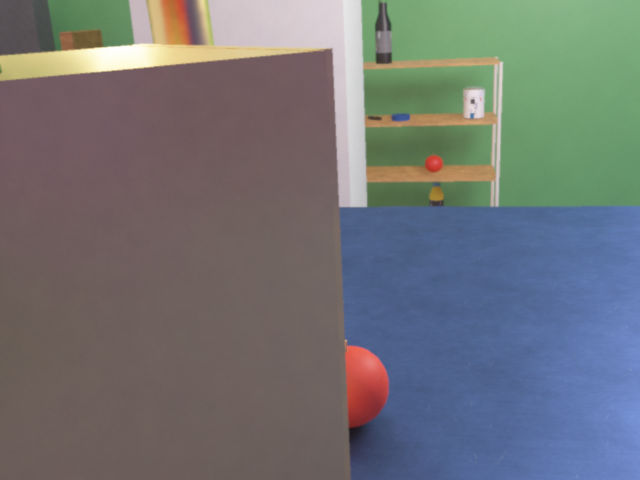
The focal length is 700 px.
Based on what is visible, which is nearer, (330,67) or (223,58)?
(223,58)

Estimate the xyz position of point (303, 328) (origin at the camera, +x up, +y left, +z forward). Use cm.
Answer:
(-5.6, 1.0, 44.8)

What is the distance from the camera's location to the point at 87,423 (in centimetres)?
37.2

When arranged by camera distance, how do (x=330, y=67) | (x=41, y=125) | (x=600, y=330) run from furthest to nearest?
(x=600, y=330), (x=330, y=67), (x=41, y=125)

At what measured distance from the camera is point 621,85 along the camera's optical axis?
2774 millimetres

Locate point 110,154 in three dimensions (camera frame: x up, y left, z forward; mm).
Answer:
(42, 103, 347)

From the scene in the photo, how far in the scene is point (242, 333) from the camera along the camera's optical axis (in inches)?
16.53

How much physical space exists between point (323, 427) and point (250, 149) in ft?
0.66

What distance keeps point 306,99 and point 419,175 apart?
227.0cm

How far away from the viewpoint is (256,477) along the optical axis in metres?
0.45

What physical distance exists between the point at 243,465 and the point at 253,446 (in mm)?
13

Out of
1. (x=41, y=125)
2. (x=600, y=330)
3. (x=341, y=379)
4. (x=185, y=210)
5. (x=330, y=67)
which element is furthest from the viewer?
(x=600, y=330)

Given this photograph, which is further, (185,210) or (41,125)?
(185,210)

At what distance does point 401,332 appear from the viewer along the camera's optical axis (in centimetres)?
76.9

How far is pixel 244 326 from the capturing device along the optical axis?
42.0 centimetres

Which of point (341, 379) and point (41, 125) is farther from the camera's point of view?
point (341, 379)

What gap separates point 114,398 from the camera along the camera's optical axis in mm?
378

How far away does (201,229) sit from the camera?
387 mm

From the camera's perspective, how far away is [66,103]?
0.33 meters

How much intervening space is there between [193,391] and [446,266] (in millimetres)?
601

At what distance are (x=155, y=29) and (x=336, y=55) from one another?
117.1 cm

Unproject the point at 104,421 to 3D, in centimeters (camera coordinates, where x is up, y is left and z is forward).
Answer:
(-9.7, 11.6, 37.7)

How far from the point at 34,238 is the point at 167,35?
39.4cm
